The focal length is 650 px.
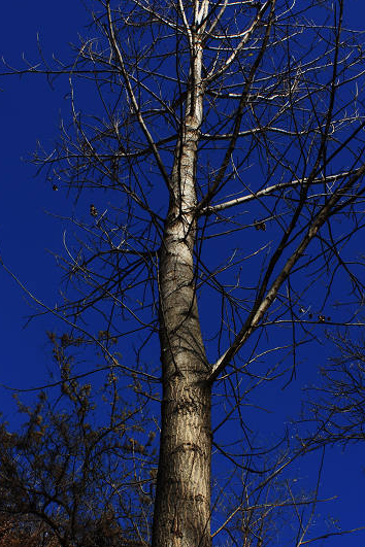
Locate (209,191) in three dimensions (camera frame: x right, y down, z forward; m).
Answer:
(0.15, -0.44, 3.51)

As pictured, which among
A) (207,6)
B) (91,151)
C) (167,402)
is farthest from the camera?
(207,6)

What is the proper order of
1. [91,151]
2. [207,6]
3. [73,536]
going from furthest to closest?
1. [73,536]
2. [207,6]
3. [91,151]

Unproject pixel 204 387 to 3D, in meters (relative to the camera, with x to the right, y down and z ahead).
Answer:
(0.11, 0.56, 3.14)

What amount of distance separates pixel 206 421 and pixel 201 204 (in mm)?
1186

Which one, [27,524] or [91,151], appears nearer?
[91,151]

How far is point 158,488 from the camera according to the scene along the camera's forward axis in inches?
112

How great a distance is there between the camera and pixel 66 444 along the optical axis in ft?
24.5

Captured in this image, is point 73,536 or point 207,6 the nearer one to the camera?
point 207,6

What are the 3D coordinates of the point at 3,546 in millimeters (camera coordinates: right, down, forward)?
(-1926, 2947, 6954)

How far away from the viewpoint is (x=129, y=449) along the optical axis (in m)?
7.25

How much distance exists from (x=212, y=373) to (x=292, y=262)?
2.19ft

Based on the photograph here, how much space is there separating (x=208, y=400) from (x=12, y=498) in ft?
15.7

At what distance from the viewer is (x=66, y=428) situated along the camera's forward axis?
7.54 metres

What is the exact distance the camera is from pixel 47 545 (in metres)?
7.08

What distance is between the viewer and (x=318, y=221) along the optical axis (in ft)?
10.3

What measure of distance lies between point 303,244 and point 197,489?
1.26m

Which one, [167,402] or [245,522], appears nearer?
[167,402]

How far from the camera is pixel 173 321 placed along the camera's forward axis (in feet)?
11.1

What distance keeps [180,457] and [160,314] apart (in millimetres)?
872

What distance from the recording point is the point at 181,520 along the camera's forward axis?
2644 mm

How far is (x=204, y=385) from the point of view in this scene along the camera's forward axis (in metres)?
3.15

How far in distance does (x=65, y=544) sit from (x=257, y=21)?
527cm
